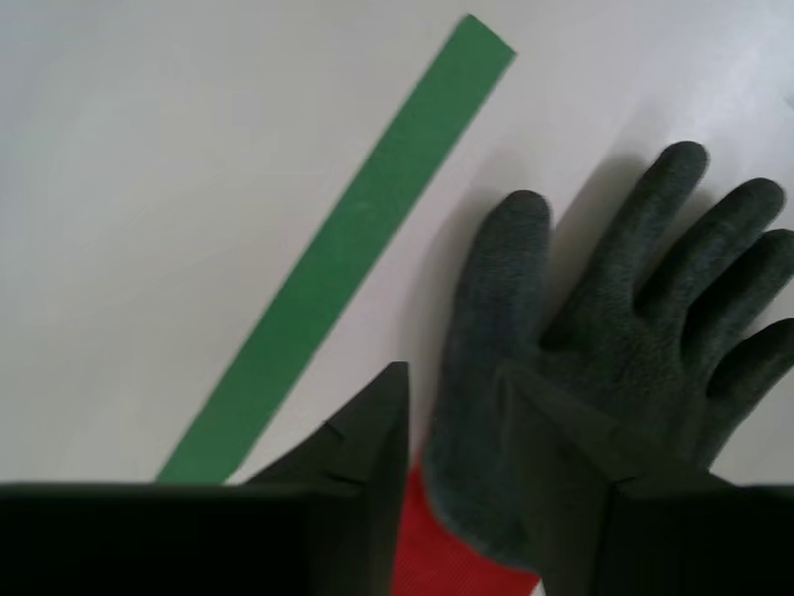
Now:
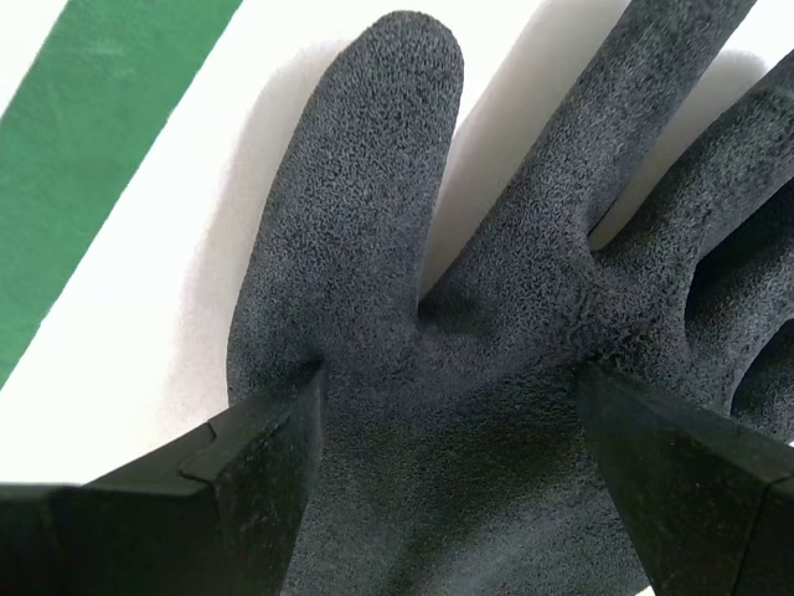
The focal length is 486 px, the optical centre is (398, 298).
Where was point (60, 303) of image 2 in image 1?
[324, 344]
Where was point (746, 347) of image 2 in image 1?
[712, 357]
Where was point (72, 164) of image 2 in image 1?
[339, 266]
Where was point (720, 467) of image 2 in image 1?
on the gripper
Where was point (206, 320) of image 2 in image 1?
[403, 351]
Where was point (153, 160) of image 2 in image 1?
[381, 262]
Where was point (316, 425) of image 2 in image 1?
on the gripper
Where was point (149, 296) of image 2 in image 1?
[373, 338]
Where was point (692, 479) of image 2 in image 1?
on the gripper
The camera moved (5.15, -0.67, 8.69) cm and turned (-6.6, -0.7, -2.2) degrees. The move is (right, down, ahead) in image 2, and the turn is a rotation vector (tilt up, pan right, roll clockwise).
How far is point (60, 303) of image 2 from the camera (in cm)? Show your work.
Match in image 1: (324, 344)
Lens distortion: small
Without the rotation = (324, 344) rotated by (6.6, 0.7, 2.2) degrees = (330, 285)
Disparity in x = 330 − 60 = 270 px
Pixels from centre = 330 − 398 = -68 px
Depth = (focal length × move right − pixels from centre × move ahead) / disparity = (486 × 5.15 − (-68) × 8.69) / 270 = (2502.9 − (-590.92)) / 270 = 3093.82 / 270 = 11.5 cm
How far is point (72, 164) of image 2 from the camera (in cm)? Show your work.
Match in image 1: (339, 266)
Lens distortion: small
Without the rotation = (339, 266) rotated by (6.6, 0.7, 2.2) degrees = (347, 207)
Disparity in x = 347 − 72 = 275 px
Pixels from centre = 347 − 398 = -51 px
Depth = (focal length × move right − pixels from centre × move ahead) / disparity = (486 × 5.15 − (-51) × 8.69) / 275 = (2502.9 − (-443.19)) / 275 = 2946.09 / 275 = 10.7 cm
